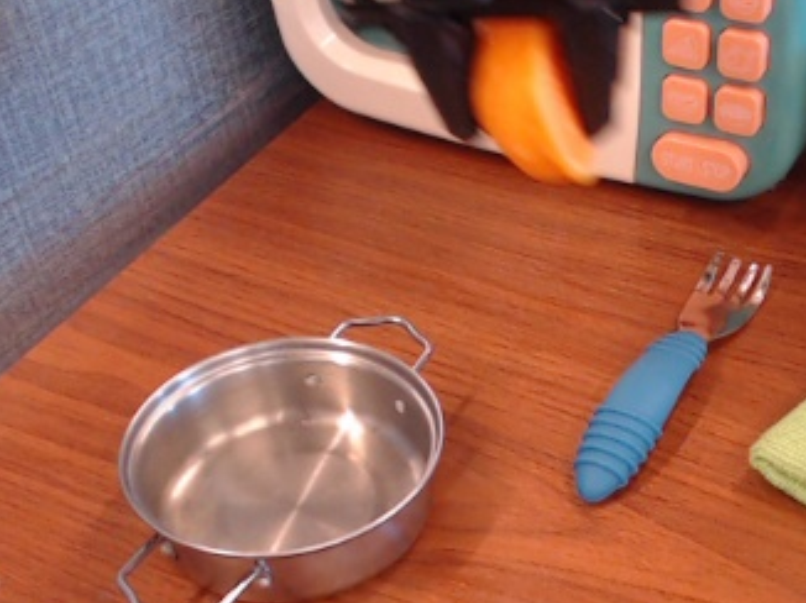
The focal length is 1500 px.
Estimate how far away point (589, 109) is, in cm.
45.3
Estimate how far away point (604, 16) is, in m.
0.42
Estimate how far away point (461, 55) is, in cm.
45.6
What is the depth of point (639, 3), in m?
0.43
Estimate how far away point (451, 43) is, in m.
0.45
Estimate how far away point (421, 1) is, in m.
0.43
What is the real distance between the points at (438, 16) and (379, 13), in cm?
2.3
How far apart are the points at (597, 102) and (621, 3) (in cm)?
3.1
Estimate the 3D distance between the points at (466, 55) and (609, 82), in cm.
4.9
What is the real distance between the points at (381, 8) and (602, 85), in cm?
6.8
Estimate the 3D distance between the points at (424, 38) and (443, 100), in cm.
2.3
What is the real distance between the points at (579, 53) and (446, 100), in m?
0.05
